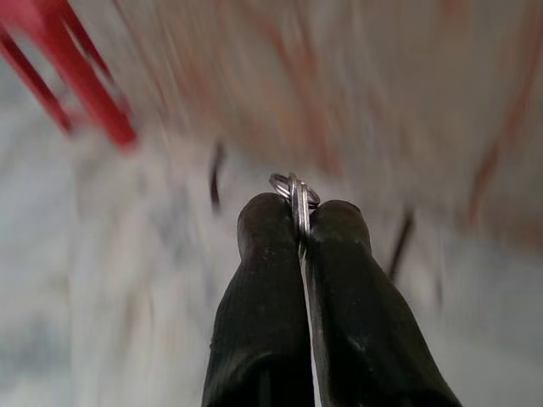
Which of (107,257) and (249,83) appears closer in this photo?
(249,83)

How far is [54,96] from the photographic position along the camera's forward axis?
1.065 metres

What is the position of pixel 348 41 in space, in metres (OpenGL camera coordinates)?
(0.077, 0.167, -0.354)

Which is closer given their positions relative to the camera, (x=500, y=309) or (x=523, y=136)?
(x=523, y=136)

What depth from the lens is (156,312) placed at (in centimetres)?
79.9

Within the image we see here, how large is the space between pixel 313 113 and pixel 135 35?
0.327m

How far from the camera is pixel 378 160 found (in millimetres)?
460

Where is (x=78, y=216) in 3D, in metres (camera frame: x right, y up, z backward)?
(-0.565, -0.042, -0.982)

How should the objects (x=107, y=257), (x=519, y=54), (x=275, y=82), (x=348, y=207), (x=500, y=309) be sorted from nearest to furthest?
(x=348, y=207) → (x=519, y=54) → (x=275, y=82) → (x=500, y=309) → (x=107, y=257)

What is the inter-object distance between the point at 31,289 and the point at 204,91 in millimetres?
733

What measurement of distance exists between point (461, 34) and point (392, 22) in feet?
0.198

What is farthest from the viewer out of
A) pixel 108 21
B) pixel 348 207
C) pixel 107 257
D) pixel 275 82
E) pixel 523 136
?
pixel 107 257

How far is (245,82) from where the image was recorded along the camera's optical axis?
491mm

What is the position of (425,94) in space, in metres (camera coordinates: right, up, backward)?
(0.156, 0.111, -0.349)

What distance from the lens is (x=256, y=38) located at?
0.419 metres

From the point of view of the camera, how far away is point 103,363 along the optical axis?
76.9 cm

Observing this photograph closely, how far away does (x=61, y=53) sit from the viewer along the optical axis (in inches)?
32.52

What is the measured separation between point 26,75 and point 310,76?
0.959m

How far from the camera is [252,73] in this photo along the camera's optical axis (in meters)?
0.469

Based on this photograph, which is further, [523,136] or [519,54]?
[523,136]

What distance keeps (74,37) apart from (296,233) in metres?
0.994

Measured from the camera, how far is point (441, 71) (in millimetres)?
323

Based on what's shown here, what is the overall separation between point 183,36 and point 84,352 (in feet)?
2.387
